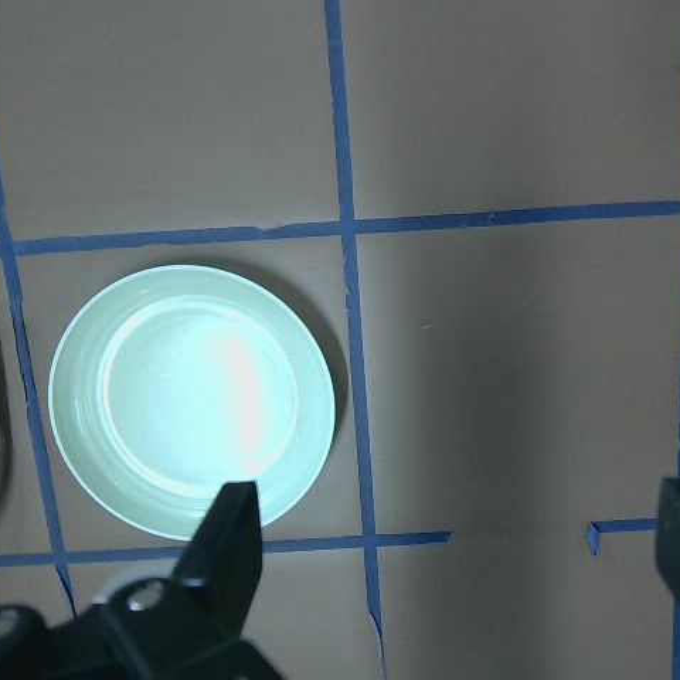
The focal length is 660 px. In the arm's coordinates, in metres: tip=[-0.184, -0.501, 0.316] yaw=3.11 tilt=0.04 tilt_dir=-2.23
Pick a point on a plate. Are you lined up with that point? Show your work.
Plate: pixel (191, 383)
Going straight down, the gripper lands at: (424, 315)
Offset right in the image ≈ -0.168 m
Offset up in the image ≈ -0.046 m
Image right, in the arm's axes = (cos(yaw), sin(yaw)) = (cos(3.11), sin(3.11)) = (-1.000, 0.032)
Image up, in the arm's axes = (-sin(yaw), cos(yaw)) = (-0.032, -1.000)
Move = offset right × image right + offset up × image up = -0.168 × (-1.000, 0.032) + (-0.046) × (-0.032, -1.000) = (0.169, 0.041) m
Goal = tip + move = (-0.184, -0.501) + (0.169, 0.041) = (-0.015, -0.460) m
Distance to move = √(0.169² + 0.041²) = 0.174 m
Lined up (within 0.02 m)? 0.174 ≥ 0.02, so no
